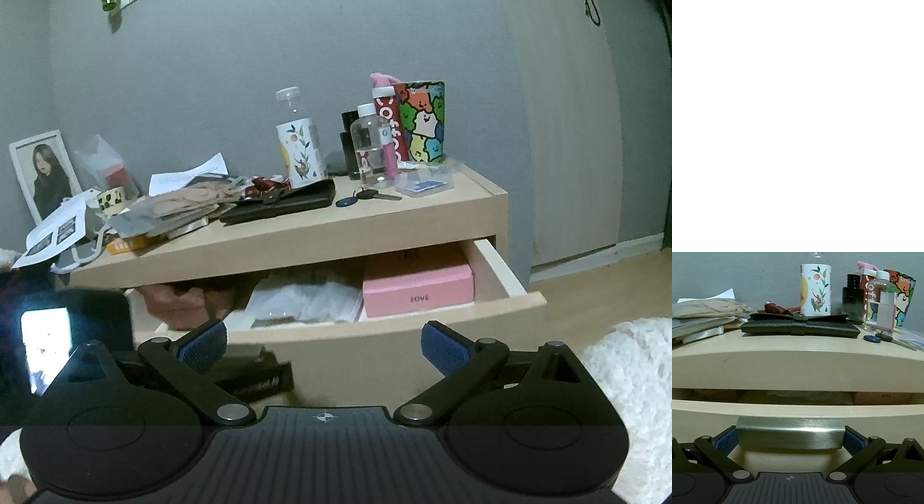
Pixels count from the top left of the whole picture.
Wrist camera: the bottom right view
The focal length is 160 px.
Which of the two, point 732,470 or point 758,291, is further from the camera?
point 758,291

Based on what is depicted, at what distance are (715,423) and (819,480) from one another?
120 millimetres

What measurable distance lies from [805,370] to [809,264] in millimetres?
222

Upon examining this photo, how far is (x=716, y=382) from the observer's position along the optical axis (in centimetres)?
17.8

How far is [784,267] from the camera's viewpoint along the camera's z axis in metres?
0.45

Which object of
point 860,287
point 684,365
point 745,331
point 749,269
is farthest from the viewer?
point 749,269

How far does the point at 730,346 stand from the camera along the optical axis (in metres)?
0.18

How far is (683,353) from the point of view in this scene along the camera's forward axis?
0.564 ft

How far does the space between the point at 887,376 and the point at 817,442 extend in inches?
4.55

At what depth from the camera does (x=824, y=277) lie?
261 millimetres

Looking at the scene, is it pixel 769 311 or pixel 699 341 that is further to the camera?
pixel 769 311

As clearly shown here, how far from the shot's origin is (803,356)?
6.45 inches

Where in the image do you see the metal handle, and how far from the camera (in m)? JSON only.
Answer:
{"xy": [789, 433], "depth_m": 0.118}

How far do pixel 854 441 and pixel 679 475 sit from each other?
0.11 meters

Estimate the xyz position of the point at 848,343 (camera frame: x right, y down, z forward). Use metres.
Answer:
(0.063, -0.044, 0.193)

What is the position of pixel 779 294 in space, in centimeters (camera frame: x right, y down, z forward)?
(-5.9, -28.1, 49.4)

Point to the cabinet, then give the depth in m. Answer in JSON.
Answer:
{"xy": [788, 368], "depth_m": 0.170}

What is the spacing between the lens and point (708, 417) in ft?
0.44

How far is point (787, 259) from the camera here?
0.44 m
